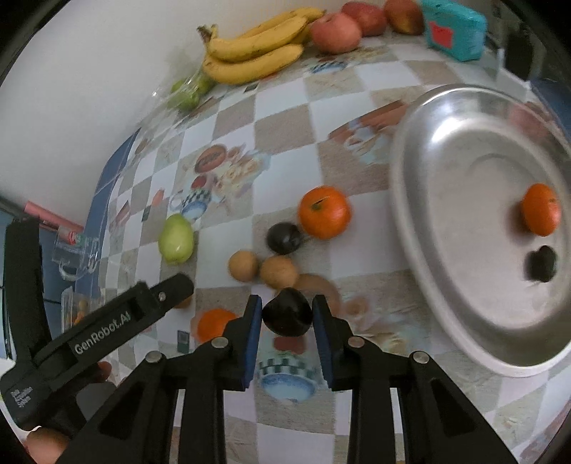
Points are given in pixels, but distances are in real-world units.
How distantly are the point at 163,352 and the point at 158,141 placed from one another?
0.358 metres

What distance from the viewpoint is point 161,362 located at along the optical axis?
2.41 inches

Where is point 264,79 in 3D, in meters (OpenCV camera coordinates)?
(-0.030, -0.245, 0.254)

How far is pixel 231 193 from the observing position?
0.698 feet

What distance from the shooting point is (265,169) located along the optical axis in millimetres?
202

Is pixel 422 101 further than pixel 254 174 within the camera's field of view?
No

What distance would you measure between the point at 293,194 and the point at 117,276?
1.033 feet

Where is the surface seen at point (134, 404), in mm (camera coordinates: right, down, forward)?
(-50, 53, 45)

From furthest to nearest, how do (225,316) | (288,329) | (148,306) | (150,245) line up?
(150,245)
(225,316)
(288,329)
(148,306)

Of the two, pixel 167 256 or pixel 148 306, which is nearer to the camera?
pixel 148 306

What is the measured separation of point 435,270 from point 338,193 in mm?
80

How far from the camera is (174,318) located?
203mm

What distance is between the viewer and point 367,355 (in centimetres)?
6.7

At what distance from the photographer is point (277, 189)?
0.191 metres

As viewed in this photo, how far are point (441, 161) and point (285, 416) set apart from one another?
0.776ft

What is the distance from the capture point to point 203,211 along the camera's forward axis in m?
0.225

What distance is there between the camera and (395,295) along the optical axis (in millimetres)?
130
